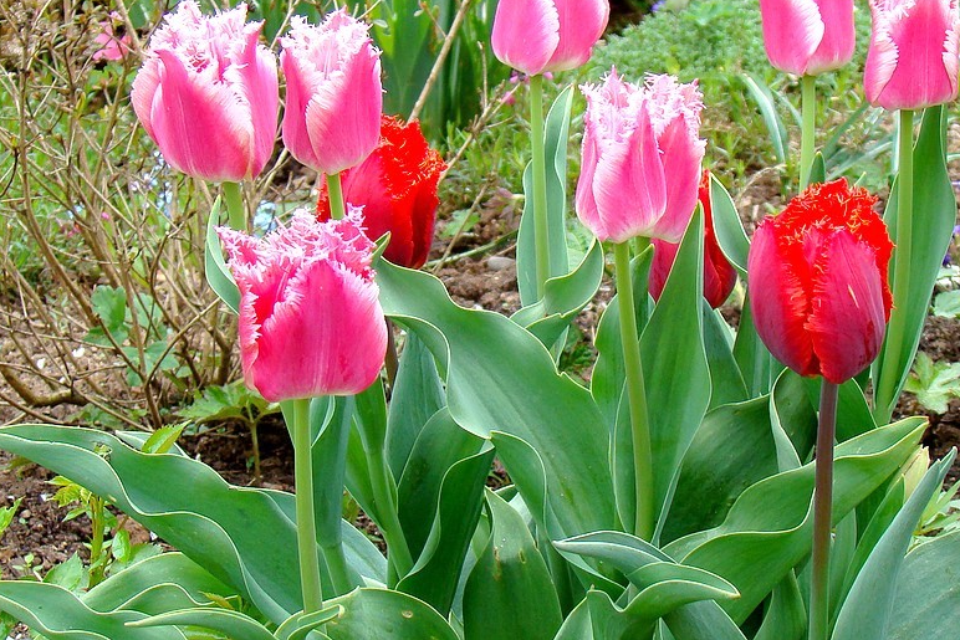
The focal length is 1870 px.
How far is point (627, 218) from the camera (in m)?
0.714
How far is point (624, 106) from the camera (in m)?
0.726
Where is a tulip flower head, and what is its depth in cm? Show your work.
Position in the image: (823, 281)
Endpoints: (820, 374), (826, 185)
Span in pixels = √((826 − 820)² + (374 − 185)²) = 189 px
Actual span ≈ 6.9 cm
Distance = focal length × actual span / span in pixels = 1870 × 6.9 / 189 = 68.3 cm
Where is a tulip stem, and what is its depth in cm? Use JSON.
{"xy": [820, 541], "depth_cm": 71.6}
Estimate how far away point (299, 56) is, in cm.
73.5
